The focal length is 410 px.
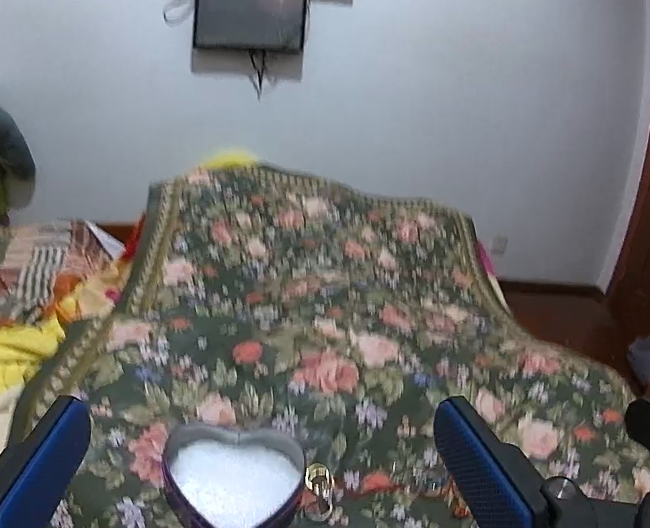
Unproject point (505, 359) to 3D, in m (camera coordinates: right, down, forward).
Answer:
(0.222, 0.111, 0.460)

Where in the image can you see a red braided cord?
[422,483]

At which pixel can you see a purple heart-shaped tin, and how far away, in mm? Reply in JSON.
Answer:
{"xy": [232, 492], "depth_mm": 239}

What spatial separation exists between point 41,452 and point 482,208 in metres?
1.94

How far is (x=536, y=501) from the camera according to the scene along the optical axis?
68mm

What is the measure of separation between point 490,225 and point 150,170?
1526mm

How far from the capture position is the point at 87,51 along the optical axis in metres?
1.25

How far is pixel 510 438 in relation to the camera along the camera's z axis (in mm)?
331

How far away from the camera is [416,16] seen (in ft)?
4.59

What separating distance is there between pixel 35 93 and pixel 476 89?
1.81 m

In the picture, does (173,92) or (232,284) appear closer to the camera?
(232,284)

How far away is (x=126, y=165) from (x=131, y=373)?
138.8 centimetres

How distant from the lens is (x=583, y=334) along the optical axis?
177.6cm

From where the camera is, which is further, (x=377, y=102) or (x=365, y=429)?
(x=377, y=102)

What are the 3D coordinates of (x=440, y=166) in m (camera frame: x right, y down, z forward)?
(0.502, -0.413, 1.693)

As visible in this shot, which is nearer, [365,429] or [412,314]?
[365,429]

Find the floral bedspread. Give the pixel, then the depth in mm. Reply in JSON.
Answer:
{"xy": [314, 322], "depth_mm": 443}

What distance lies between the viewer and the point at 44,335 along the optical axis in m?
0.44

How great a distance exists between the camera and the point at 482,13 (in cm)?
141.8

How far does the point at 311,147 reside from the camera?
1581mm
